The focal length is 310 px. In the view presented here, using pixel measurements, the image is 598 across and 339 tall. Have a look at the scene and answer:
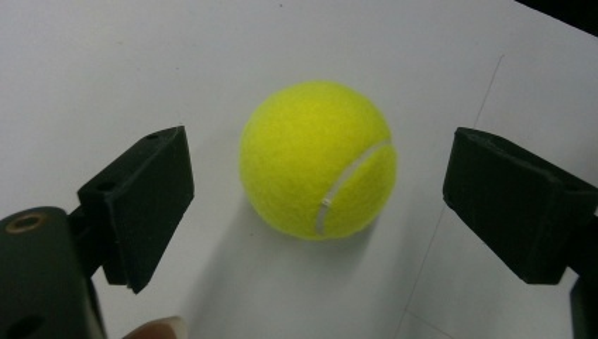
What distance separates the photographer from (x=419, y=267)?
0.156m

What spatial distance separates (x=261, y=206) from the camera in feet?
0.380

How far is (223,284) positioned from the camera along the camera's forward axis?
0.464ft

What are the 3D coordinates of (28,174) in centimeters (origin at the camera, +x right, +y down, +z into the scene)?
(-13.3, 0.2, 14.9)

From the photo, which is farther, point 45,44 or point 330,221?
point 45,44

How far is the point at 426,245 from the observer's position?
0.527 feet

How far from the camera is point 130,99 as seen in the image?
17.0 centimetres

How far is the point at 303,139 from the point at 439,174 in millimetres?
110

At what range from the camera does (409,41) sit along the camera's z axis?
0.211 metres

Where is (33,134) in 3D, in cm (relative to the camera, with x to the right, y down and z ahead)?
(-13.7, -1.8, 15.7)

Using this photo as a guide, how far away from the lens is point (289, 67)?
191mm

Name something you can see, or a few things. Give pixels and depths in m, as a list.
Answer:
- ball (318, 160): 0.101 m

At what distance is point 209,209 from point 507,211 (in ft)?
0.408

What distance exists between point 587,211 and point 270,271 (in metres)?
0.118

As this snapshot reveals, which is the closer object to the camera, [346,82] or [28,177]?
[28,177]

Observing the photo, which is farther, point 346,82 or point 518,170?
point 346,82

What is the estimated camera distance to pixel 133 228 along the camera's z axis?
0.069m

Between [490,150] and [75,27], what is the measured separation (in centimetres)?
22.7
